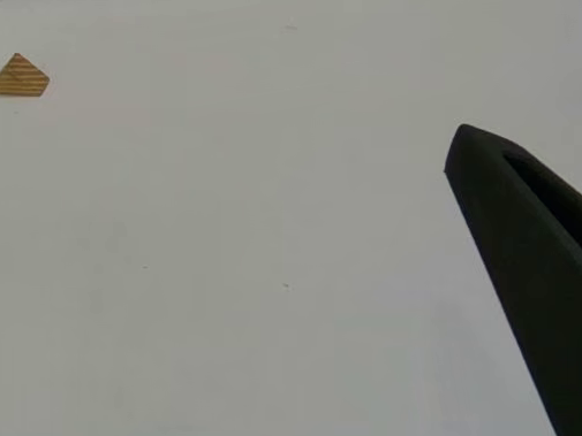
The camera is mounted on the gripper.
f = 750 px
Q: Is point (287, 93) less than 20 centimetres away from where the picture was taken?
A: no
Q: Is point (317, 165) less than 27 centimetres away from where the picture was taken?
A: no
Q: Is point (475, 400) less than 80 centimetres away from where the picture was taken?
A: yes
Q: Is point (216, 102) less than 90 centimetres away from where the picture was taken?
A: yes
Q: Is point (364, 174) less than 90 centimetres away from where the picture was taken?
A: yes
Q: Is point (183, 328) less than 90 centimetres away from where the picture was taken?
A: yes
